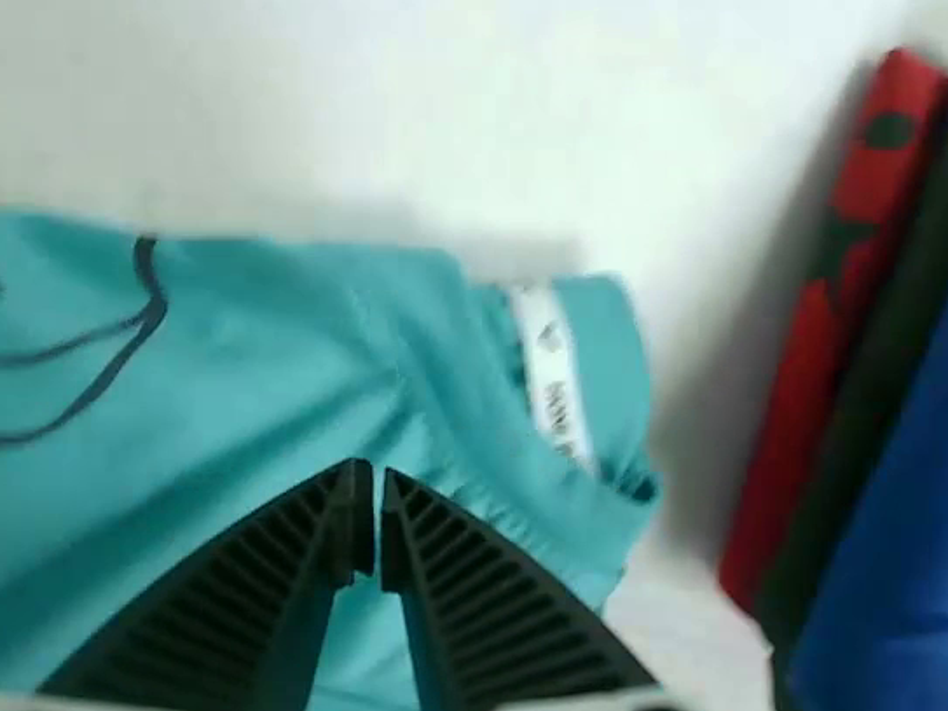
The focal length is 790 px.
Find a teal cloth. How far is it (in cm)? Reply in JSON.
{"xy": [100, 425], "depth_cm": 18.2}
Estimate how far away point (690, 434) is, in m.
0.192
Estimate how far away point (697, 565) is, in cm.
19.8
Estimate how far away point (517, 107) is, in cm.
17.7
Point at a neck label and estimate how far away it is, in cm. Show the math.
Position in the image: (554, 383)
Edges: (533, 285), (569, 456)
Size in the image = sqrt((569 - 533)^2 + (456 - 285)^2) = 175 px
Actual size: about 4.0 cm
Distance from the camera = focal length * actual size / size in the image = 790 * 4.0 / 175 = 18.1 cm
